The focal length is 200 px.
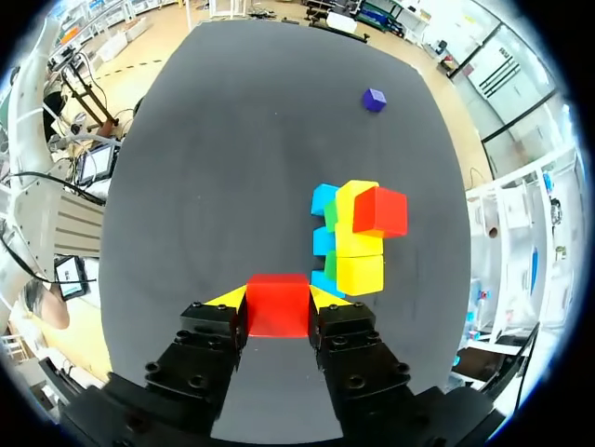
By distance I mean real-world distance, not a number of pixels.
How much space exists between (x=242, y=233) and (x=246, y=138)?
12.3 cm

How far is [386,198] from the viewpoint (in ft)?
0.391

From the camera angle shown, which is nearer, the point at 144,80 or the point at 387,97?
the point at 387,97

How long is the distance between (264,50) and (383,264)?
43.4cm

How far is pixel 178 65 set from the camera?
0.827 ft

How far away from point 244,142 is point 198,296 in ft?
0.643

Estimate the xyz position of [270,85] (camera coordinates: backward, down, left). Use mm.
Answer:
(-266, -213, 24)

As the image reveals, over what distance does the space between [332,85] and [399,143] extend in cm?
15.9

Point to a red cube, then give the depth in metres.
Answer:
[276, 308], 0.087 metres

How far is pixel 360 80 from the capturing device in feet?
1.009

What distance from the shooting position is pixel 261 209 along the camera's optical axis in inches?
8.87

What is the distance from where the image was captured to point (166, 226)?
20.2 centimetres

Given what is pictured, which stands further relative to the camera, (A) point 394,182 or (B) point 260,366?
(A) point 394,182

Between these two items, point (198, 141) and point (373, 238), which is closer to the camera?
point (373, 238)

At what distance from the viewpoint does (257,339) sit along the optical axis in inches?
7.65

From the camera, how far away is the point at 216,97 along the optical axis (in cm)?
24.7

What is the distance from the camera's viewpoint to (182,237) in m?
0.204

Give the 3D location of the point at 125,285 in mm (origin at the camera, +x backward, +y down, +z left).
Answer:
(-177, 87, 203)
